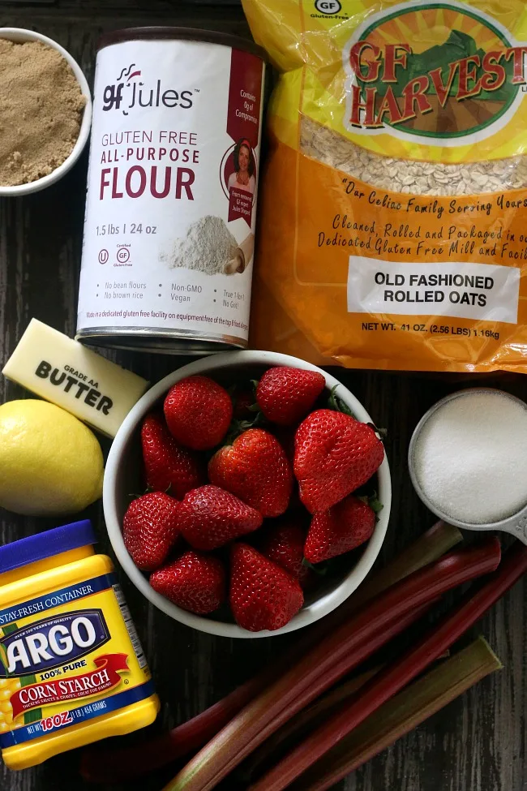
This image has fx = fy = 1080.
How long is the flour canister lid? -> Approx. 9 cm
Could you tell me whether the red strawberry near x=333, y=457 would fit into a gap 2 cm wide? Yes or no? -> No
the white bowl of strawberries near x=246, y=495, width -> Approx. 16 cm
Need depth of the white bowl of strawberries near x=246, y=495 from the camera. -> Approx. 60 cm
